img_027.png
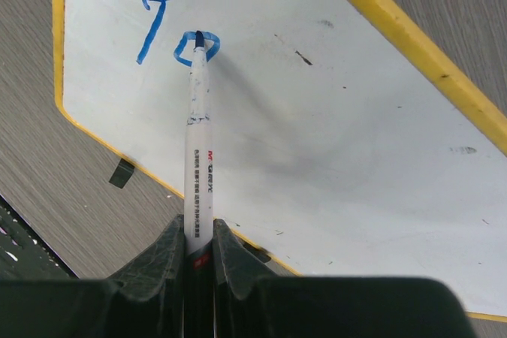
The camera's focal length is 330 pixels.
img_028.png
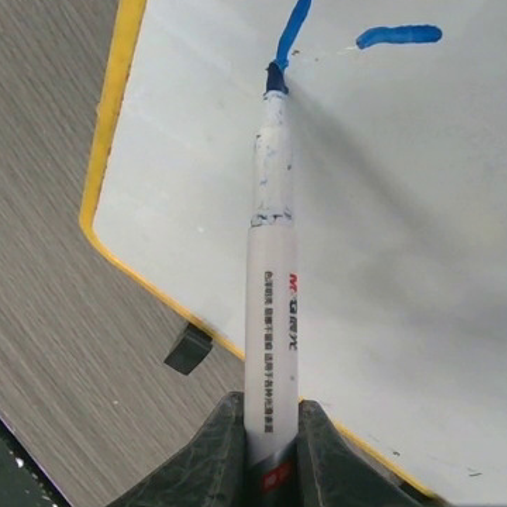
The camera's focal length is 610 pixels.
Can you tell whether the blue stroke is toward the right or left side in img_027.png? left
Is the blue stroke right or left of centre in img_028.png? right
